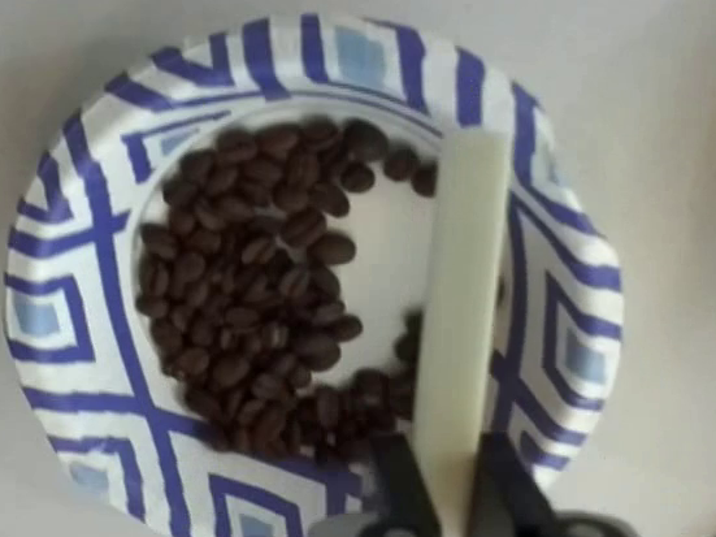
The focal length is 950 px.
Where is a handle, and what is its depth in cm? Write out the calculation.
Position in the image: (463, 301)
Edges: (420, 348), (492, 355)
Size in the image = √((492 − 420)² + (355 − 348)²) = 72 px
Actual size ≈ 1.1 cm
Depth = focal length × actual size ÷ size in the image = 950 × 1.1 ÷ 72 = 14.5 cm
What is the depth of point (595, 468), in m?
0.28
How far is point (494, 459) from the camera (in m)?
0.16
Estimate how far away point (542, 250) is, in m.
0.22
